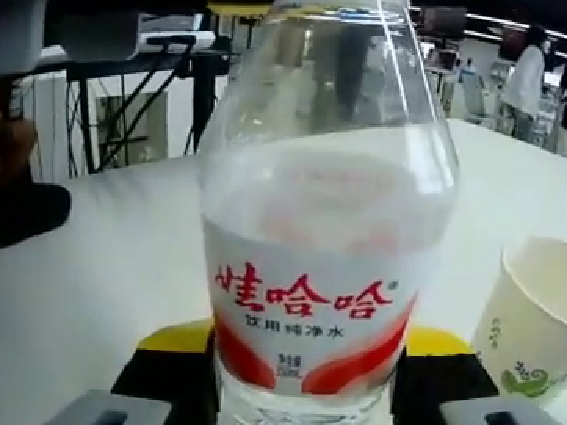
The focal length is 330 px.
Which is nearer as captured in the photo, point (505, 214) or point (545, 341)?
point (545, 341)

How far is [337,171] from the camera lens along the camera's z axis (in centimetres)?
5.6

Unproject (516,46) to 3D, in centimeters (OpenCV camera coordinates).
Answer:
(227.4, -157.8, 234.3)

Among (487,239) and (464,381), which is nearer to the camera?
(464,381)

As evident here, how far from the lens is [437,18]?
8.543 feet

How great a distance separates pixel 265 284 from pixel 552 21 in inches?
224.28

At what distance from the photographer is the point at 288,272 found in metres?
0.062

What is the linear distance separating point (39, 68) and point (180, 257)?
198mm

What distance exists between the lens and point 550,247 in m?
0.117

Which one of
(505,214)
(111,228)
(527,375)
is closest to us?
(527,375)

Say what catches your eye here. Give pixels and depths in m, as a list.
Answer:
- red-and-white label (314,268): 0.060 m
- big white table (99,268): 0.200 m

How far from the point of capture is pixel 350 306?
64 millimetres

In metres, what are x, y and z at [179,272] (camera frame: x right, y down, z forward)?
(-0.069, 0.040, 0.211)

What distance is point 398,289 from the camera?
0.064 m

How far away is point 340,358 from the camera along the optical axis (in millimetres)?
71

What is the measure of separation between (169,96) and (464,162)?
155.3 centimetres

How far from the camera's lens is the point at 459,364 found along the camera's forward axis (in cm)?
7.7

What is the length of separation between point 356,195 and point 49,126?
1.496m
